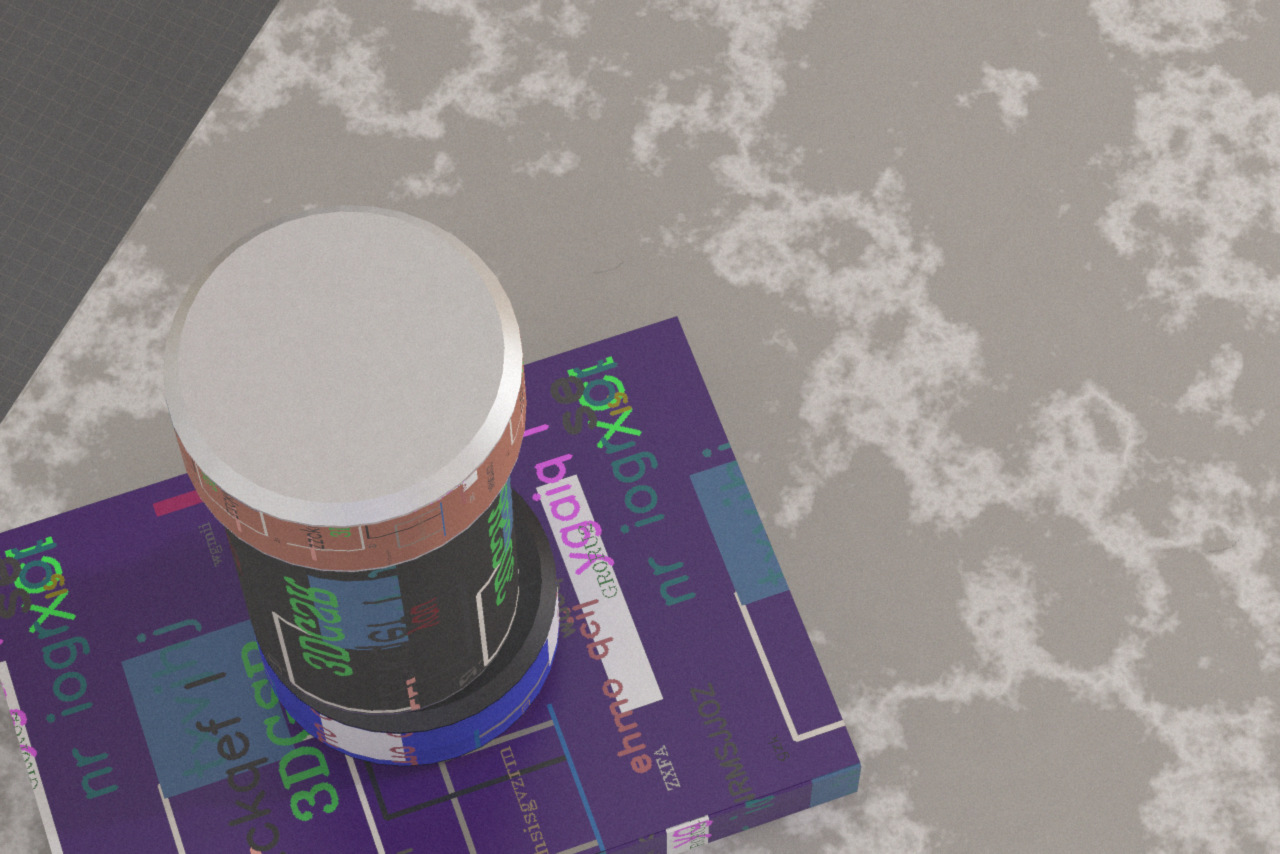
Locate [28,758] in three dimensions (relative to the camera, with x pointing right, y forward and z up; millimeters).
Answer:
(-171, 941, -93)

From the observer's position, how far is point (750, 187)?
3.427 ft

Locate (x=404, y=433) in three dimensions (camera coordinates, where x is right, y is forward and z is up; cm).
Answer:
(-5.5, 78.4, -0.2)

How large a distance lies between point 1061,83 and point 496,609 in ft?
0.948

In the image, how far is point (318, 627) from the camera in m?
0.853

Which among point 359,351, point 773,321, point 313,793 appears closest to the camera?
point 359,351

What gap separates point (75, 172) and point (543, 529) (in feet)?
2.996

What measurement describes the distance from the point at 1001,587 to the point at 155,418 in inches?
10.13

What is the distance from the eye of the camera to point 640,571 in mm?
965

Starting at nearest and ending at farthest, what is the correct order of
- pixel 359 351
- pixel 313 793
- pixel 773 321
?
pixel 359 351 → pixel 313 793 → pixel 773 321

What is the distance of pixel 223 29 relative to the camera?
183.1 cm

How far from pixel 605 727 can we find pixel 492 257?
167 millimetres

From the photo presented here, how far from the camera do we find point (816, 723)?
0.945 metres

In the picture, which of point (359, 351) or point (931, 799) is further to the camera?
point (931, 799)

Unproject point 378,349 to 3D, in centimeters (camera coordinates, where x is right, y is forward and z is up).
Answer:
(-6.2, 79.4, 1.8)

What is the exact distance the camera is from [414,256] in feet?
2.640

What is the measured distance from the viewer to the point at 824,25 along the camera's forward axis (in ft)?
3.511

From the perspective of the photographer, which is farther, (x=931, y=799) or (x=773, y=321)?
(x=773, y=321)

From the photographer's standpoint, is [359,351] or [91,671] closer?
[359,351]

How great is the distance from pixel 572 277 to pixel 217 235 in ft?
0.363

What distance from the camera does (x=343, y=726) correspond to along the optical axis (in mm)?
914

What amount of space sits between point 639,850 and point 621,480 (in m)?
0.110

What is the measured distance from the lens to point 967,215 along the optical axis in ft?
3.413
